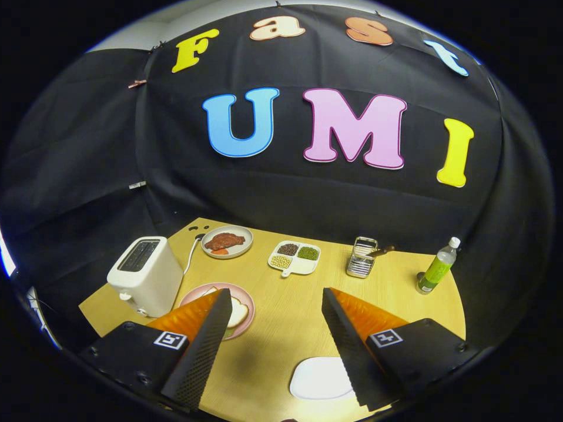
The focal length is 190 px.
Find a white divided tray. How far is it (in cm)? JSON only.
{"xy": [301, 267], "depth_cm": 56.7}
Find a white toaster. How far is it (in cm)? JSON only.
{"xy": [145, 275], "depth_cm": 32.9}
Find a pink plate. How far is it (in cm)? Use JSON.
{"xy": [239, 293], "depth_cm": 46.8}
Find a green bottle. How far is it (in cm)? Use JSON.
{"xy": [429, 275], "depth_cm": 38.1}
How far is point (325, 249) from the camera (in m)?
0.66
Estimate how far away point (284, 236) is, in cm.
75.6
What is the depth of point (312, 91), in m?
0.50
